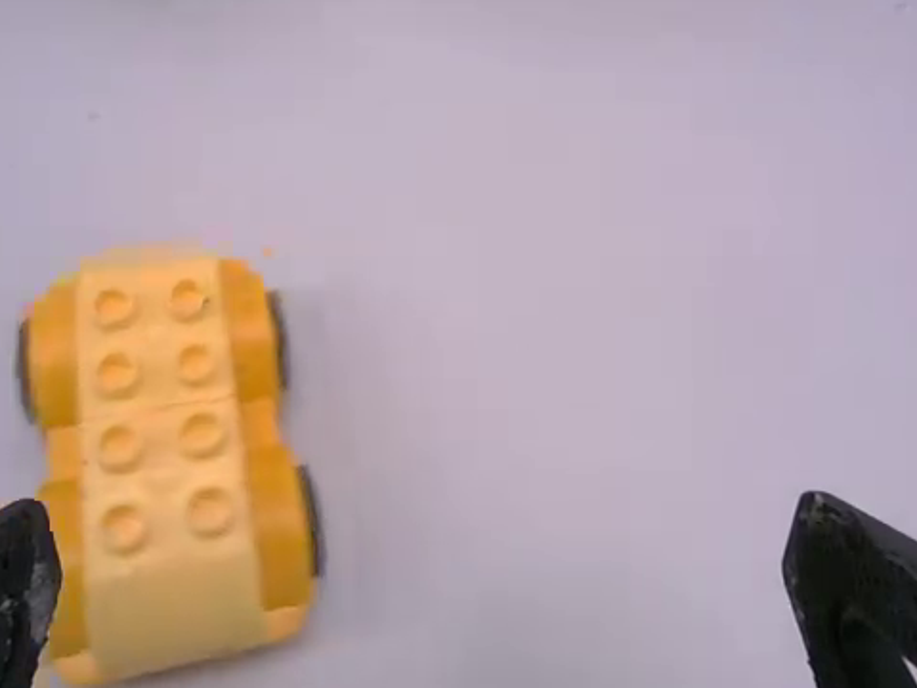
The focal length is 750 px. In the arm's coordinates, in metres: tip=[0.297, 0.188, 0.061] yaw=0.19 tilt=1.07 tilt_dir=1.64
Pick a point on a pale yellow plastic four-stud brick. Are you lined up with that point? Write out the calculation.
Pale yellow plastic four-stud brick: pixel (176, 495)
Where the gripper would land if it went straight down: (337, 646)
Gap right in the image ≈ -0.038 m
Gap up in the image ≈ 0.021 m
Image right, in the arm's axes = (cos(yaw), sin(yaw)) = (cos(0.19), sin(0.19)) = (0.982, 0.189)
Image up, in the arm's axes = (-sin(yaw), cos(yaw)) = (-0.189, 0.982)
Move = gap right × image right + gap up × image up = -0.038 × (0.982, 0.189) + 0.021 × (-0.189, 0.982) = (-0.041, 0.013) m
Goal = tip + move = (0.297, 0.188) + (-0.041, 0.013) = (0.256, 0.201) m
Length of the move = √((-0.041)² + 0.013²) = 0.043 m
Lined up (within 0.02 m)? 0.043 ≥ 0.02, so no
